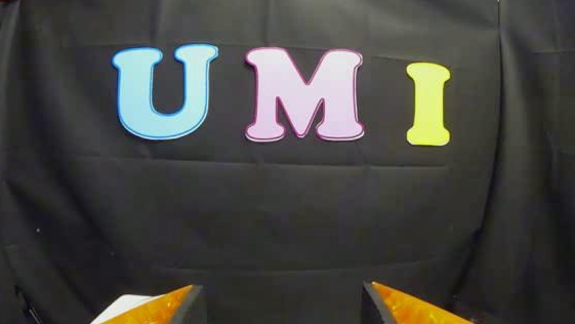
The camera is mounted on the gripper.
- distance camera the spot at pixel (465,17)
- 39.7 inches.
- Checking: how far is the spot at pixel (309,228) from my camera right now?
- 39.5 inches.
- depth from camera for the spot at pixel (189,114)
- 37.0 inches.
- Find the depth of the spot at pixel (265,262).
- 39.2 inches.
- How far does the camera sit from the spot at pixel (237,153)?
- 37.9 inches.
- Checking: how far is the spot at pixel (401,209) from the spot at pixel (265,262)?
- 18.8 inches.
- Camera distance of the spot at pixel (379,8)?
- 39.3 inches.
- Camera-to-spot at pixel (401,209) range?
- 41.4 inches.
